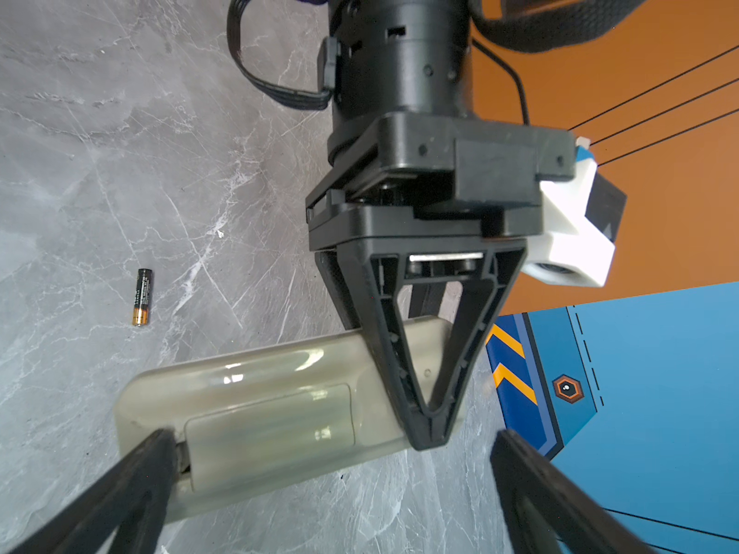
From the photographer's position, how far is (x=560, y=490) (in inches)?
2.94

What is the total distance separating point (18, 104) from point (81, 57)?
2.73 inches

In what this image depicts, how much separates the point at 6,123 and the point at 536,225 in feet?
1.136

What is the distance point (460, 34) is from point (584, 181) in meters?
0.084

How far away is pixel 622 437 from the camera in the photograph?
0.561 metres

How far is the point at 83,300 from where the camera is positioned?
213mm

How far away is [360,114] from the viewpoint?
0.110 meters

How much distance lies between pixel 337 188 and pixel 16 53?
1.008 feet

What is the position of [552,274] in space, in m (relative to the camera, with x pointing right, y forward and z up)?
(0.095, 0.174, 0.002)

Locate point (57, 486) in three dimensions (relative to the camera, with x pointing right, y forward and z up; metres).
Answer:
(-0.204, 0.186, -0.129)

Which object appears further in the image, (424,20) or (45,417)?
(45,417)

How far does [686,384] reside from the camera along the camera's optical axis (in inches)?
20.05

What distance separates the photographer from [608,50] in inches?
20.72

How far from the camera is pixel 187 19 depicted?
32.3 cm

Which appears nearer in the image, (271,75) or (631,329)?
(271,75)

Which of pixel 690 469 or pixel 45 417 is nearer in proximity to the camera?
pixel 45 417

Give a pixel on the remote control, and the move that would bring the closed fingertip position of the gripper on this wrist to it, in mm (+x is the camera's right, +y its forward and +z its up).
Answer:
[271,407], offset (-23, 9, 6)

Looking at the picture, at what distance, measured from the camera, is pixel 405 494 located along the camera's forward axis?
410mm
